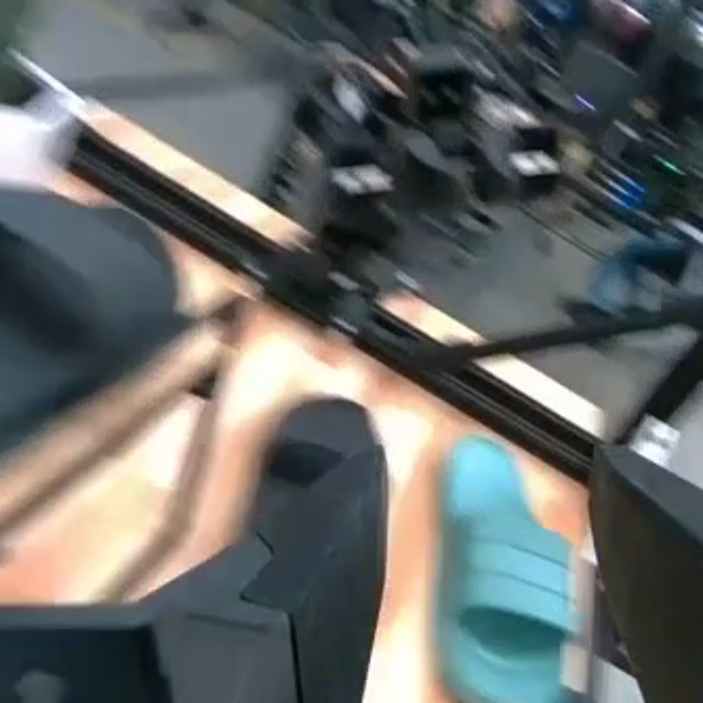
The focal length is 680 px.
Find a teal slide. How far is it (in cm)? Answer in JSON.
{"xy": [506, 600], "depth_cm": 46.6}
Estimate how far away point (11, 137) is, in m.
0.486
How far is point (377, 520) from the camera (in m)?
0.092
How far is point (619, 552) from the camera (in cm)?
8.9
